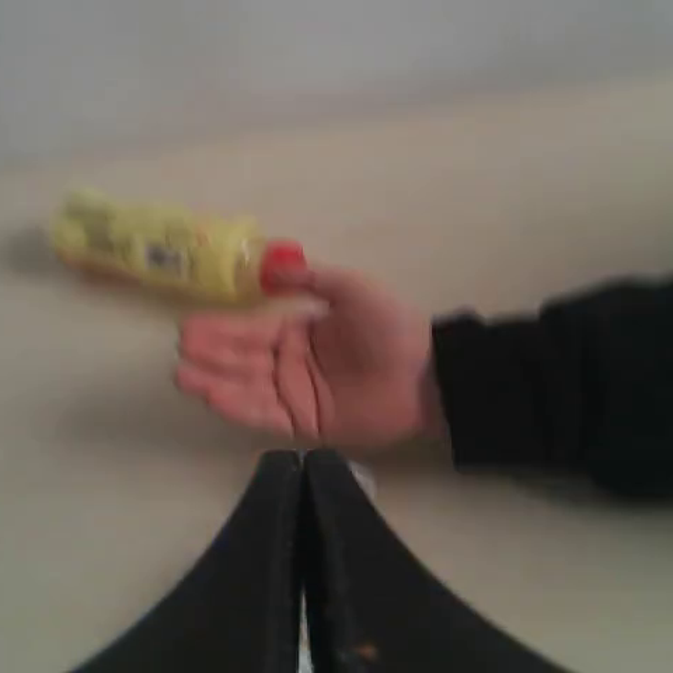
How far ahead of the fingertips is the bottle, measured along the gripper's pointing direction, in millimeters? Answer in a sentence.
The fingertips would draw even with the bottle after a forward move of 355 mm.

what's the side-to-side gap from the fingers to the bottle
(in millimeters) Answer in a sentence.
The lateral shift required before the jaws line up with the bottle is 55 mm left.

